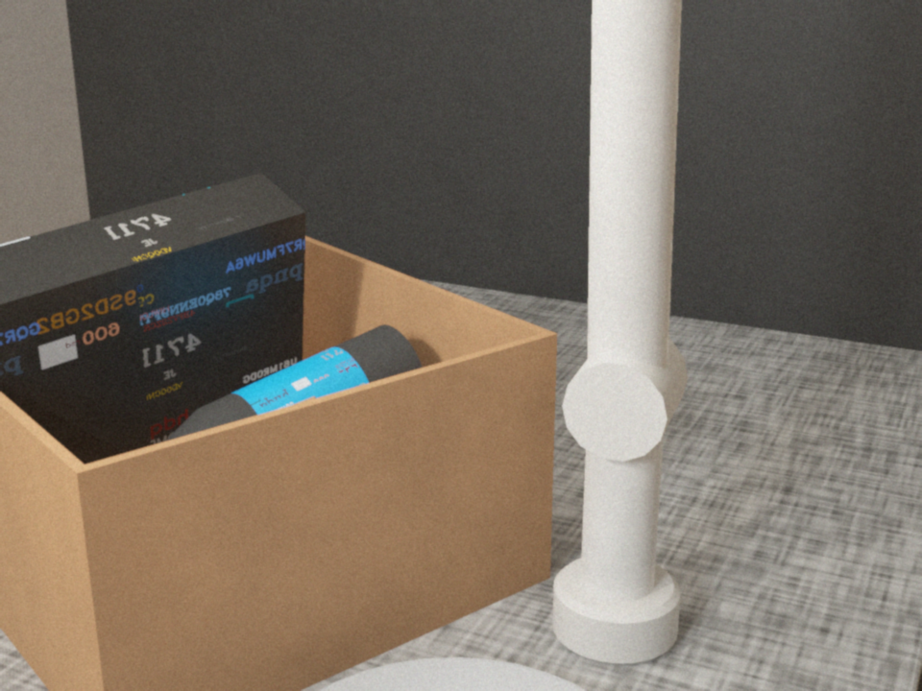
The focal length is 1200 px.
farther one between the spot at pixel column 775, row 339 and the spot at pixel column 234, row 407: the spot at pixel column 775, row 339
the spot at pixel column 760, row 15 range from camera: 1142mm
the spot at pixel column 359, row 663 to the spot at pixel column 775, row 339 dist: 663mm
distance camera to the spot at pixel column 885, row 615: 744mm
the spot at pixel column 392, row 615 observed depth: 704mm
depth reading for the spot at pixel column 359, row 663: 698mm
